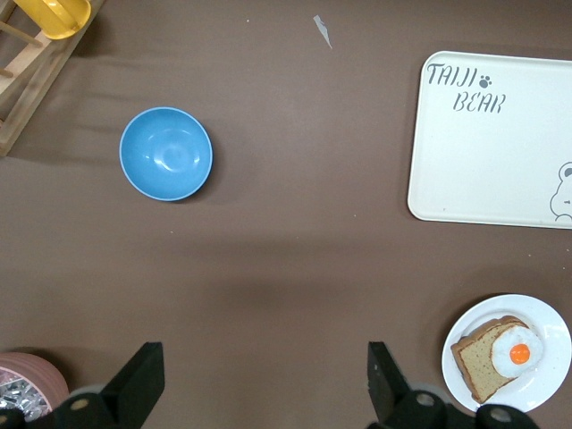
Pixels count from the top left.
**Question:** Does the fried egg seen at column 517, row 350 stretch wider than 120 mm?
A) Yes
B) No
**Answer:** B

